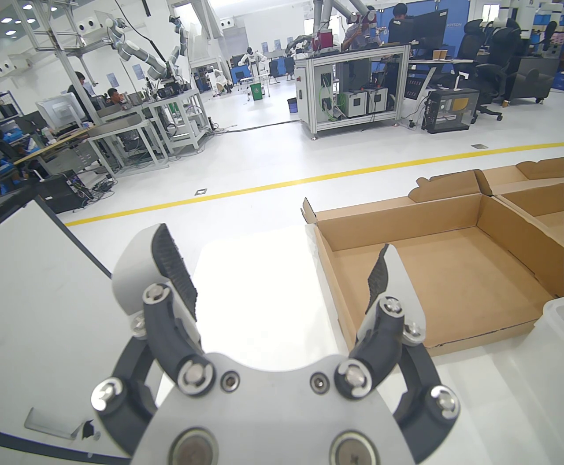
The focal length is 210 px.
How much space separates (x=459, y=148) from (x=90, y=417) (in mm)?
3170

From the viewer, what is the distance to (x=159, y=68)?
9.196 feet

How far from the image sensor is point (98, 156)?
11.139ft

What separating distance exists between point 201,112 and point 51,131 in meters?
2.33

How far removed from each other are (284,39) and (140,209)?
5.66 metres

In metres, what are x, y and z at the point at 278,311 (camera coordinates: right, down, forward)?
(0.007, 0.121, 0.330)

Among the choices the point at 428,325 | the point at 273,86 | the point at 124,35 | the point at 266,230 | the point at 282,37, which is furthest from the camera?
the point at 273,86

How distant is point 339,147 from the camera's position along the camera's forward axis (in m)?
2.55

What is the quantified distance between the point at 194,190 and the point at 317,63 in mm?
2074

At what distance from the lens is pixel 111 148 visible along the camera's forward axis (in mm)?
3322

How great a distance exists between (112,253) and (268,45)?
20.429 ft

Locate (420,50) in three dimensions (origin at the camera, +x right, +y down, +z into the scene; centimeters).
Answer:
(180.5, -227.9, 239.8)

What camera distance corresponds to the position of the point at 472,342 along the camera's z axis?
22.2cm

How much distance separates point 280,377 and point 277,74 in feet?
24.29

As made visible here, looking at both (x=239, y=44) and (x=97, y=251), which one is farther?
(x=239, y=44)

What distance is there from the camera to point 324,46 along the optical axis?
248.9 cm

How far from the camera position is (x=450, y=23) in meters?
3.08

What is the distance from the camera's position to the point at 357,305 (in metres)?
0.31

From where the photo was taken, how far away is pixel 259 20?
485.8cm

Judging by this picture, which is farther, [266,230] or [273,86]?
[273,86]

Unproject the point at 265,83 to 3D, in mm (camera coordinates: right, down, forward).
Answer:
(-241, -4463, 6063)

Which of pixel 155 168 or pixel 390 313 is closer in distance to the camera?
pixel 390 313

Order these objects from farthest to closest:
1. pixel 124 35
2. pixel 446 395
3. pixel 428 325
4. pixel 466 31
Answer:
pixel 466 31
pixel 124 35
pixel 428 325
pixel 446 395
